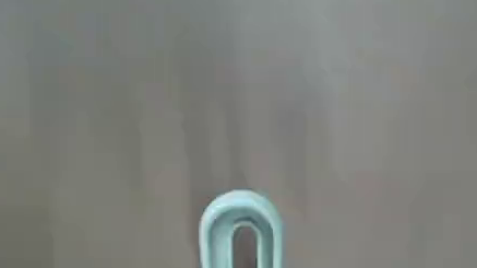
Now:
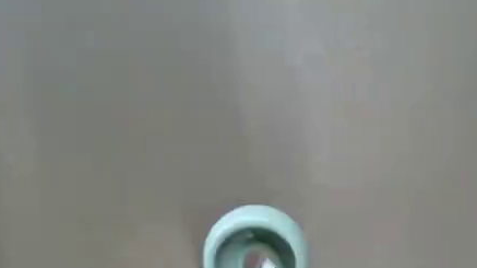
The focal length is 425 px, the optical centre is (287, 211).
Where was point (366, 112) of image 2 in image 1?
[390, 113]
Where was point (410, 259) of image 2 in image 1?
[428, 251]
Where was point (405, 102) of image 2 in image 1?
[427, 104]
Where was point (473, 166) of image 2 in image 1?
out of view
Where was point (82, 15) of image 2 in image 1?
[128, 22]
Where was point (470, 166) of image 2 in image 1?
out of view
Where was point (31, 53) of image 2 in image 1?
[82, 56]
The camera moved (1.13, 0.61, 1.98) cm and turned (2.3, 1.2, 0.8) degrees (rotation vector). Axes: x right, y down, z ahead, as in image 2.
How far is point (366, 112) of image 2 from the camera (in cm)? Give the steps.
Same point in image 1: (390, 113)
Lens distortion: small
With the camera's turn undone = (390, 113) rotated by (-2.3, -1.2, -0.8) degrees = (379, 130)
Shift in y = 130 − 112 = 18 px
Pixels from centre = 130 − 211 = -81 px
Depth = (focal length × move down − pixels from centre × move ahead) ÷ shift = (425 × 0.61 − (-81) × 1.98) ÷ 18 = (259.25 − (-160.38)) ÷ 18 = 419.63 ÷ 18 = 23.3 cm
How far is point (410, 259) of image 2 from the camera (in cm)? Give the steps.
Same point in image 1: (428, 251)
Lens distortion: small
With the camera's turn undone = (428, 251) rotated by (-2.3, -1.2, -0.8) degrees = (419, 266)
Shift in x = 419 − 410 = 9 px, too small to triangulate
Depth ≈ 23.4 cm
